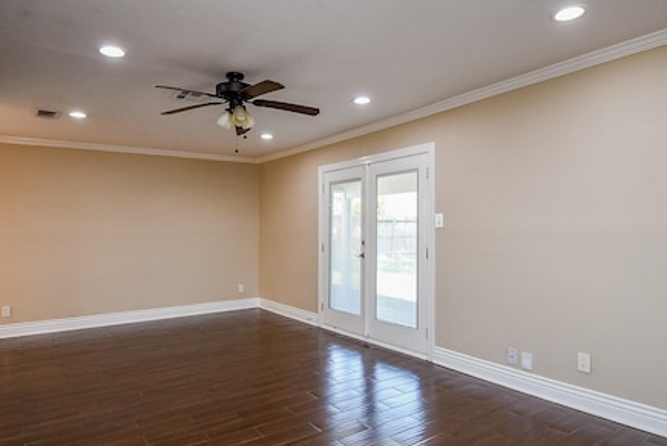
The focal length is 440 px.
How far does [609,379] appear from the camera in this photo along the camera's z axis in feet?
10.4

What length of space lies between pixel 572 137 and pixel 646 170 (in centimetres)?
57

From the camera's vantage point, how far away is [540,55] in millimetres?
3262

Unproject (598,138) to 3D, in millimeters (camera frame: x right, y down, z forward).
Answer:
(1907, -603, 3281)

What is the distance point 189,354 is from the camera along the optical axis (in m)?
4.68

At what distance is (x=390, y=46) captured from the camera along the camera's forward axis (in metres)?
3.04

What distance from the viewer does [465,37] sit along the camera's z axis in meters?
2.92

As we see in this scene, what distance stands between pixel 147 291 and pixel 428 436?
4.91 metres

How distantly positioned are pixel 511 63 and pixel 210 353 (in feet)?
13.0

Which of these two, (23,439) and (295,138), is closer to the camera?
(23,439)

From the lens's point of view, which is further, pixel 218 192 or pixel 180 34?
pixel 218 192

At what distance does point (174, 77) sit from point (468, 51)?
2.24m

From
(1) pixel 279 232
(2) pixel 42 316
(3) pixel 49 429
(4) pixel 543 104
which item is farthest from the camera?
(1) pixel 279 232

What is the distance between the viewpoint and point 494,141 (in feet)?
13.0

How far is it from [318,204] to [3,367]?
400 cm

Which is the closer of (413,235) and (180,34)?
(180,34)

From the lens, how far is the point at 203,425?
9.83 feet

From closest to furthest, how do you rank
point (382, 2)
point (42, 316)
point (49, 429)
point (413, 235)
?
point (382, 2), point (49, 429), point (413, 235), point (42, 316)

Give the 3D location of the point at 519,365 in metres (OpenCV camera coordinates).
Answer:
(1.54, 1.20, 3.71)

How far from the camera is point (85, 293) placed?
592 centimetres

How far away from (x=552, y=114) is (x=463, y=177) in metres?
0.94

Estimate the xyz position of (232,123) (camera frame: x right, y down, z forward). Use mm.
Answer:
(-794, -770, 3438)

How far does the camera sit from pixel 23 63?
3.17m
